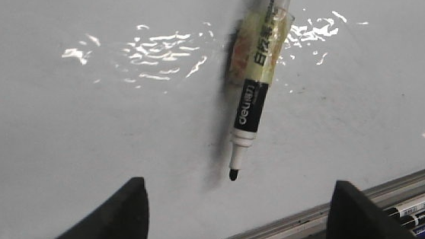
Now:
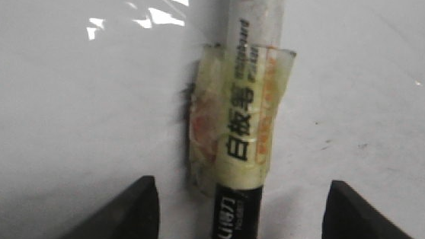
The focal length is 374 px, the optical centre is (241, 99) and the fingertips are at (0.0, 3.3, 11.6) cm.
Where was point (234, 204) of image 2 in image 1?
[253, 89]
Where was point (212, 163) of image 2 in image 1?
[244, 68]
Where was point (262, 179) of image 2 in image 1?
[269, 79]
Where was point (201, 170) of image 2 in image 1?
[236, 74]
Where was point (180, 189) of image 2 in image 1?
[219, 92]
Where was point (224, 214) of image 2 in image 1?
[247, 94]
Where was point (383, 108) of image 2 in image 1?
[338, 77]
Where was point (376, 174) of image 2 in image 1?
[330, 119]
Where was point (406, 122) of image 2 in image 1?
[351, 90]
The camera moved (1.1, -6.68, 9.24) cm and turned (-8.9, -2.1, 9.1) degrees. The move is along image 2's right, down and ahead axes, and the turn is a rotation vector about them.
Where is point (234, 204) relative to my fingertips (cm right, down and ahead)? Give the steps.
Match in image 1: (253, 89)
Lens distortion: small
Without the rotation = (253, 89) rotated by (8.9, 2.1, -9.1) degrees = (261, 27)
Parallax in y = 27 - 204 = -177 px
Pixels from centre = 27 - 99 = -72 px
Depth = (focal length · move down - pixels from centre · move ahead) / parallax = (374 · (-6.68) - (-72) · 9.24) / (-177) = (-2498.32 - (-665.28)) / (-177) = -1833.04 / (-177) = 10.4 cm
Right of the camera = (x - centre x) · depth / focal length = (234 - 241) · 10.4 / 374 = -0.2 cm
Down from the camera = (y - centre y) · depth / focal length = (204 - 99) · 10.4 / 374 = 2.9 cm
From the fingertips = (right, down, depth) - fingertips = (-0.2, 2.9, 10.4) - (0.0, 3.3, 11.6) = (-0.2, -0.4, -1.2) cm
Between the fingers? yes
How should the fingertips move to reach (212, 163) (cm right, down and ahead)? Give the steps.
Match in image 1: (244, 68)
Lens distortion: small
Without the rotation = (244, 68) rotated by (8.9, 2.1, -9.1) degrees = (248, 7)
Parallax in y = 7 - 163 = -156 px
Pixels from centre = 7 - 99 = -92 px
Depth = (focal length · move down - pixels from centre · move ahead) / parallax = (374 · (-6.68) - (-92) · 9.24) / (-156) = (-2498.32 - (-850.08)) / (-156) = -1648.24 / (-156) = 10.6 cm
Right of the camera = (x - centre x) · depth / focal length = (212 - 241) · 10.6 / 374 = -0.8 cm
Down from the camera = (y - centre y) · depth / focal length = (163 - 99) · 10.6 / 374 = 1.8 cm
From the fingertips = (right, down, depth) - fingertips = (-0.8, 1.8, 10.6) - (0.0, 3.3, 11.6) = (-0.8, -1.5, -1.0) cm
Between the fingers? maybe
